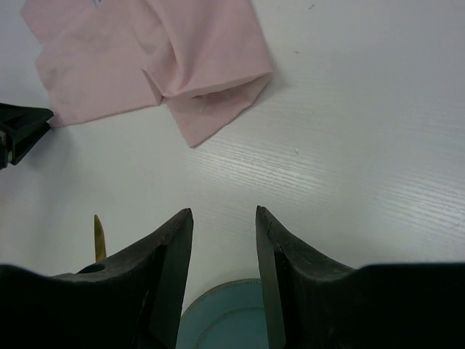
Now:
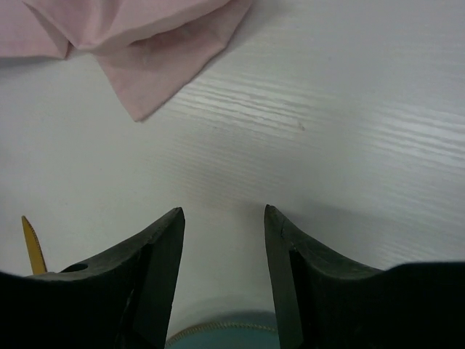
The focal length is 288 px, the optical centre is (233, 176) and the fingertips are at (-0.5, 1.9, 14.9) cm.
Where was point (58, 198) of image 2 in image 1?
[126, 200]
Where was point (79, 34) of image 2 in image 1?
[165, 87]
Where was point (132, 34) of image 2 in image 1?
[197, 91]
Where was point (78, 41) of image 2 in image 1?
[163, 90]
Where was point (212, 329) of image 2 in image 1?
[231, 286]
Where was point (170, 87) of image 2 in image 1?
[215, 127]
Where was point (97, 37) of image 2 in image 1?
[177, 90]
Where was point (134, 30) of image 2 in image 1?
[199, 89]
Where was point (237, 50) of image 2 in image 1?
[259, 106]
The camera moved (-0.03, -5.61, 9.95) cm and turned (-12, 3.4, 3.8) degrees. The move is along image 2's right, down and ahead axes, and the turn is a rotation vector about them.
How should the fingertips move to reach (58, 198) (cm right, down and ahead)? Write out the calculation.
Same point in image 1: (126, 200)
Lens distortion: small
Without the rotation = (126, 200) rotated by (12, -3.4, -3.8) degrees = (106, 147)
Parallax in y = 147 - 198 = -51 px
Pixels from centre = 147 - 176 = -29 px
Depth = (focal length * move down - pixels from centre * move ahead) / parallax = (288 * (-5.61) - (-29) * 9.95) / (-51) = (-1615.68 - (-288.55)) / (-51) = -1327.13 / (-51) = 26.0 cm
Right of the camera ~ -16.0 cm
Down from the camera ~ 2.0 cm
Offset = (right, down, depth) - fingertips = (-16.0, 2.0, 26.0) - (-0.5, 1.9, 14.9) = (-15.5, 0.1, 11.1) cm
Between the fingers? no
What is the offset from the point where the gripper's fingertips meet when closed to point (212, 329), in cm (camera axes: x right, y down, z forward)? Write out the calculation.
Same point in image 1: (231, 286)
Lens distortion: small
Without the rotation = (231, 286) rotated by (12, -3.4, -3.8) degrees = (219, 222)
Parallax in y = 222 - 329 = -107 px
Pixels from centre = 222 - 176 = 46 px
Depth = (focal length * move down - pixels from centre * move ahead) / parallax = (288 * (-5.61) - 46 * 9.95) / (-107) = (-1615.68 - 457.7) / (-107) = -2073.38 / (-107) = 19.4 cm
Right of the camera = (x - centre x) * depth / focal length = (212 - 233) * 19.4 / 288 = -1.4 cm
Down from the camera = (y - centre y) * depth / focal length = (329 - 176) * 19.4 / 288 = 10.3 cm
Offset = (right, down, depth) - fingertips = (-1.4, 10.3, 19.4) - (-0.5, 1.9, 14.9) = (-0.9, 8.4, 4.5) cm
Between the fingers? no
